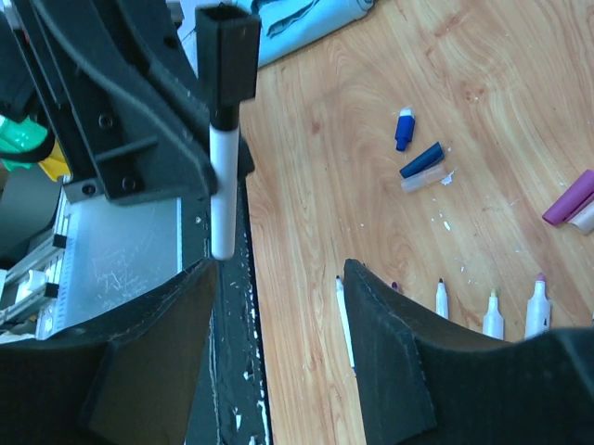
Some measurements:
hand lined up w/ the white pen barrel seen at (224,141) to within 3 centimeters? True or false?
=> false
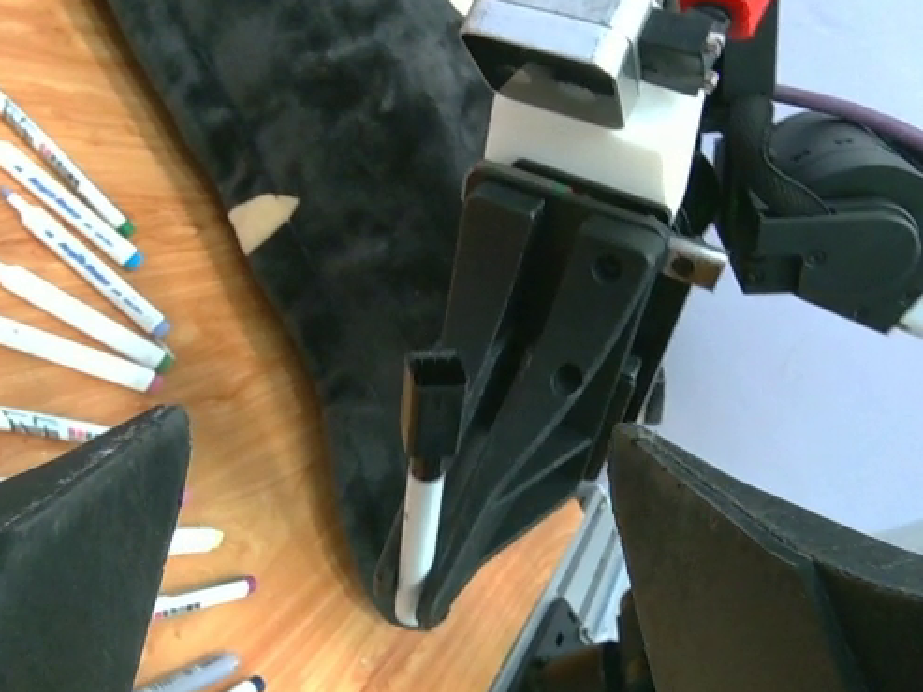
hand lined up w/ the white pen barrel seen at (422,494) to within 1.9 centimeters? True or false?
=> false
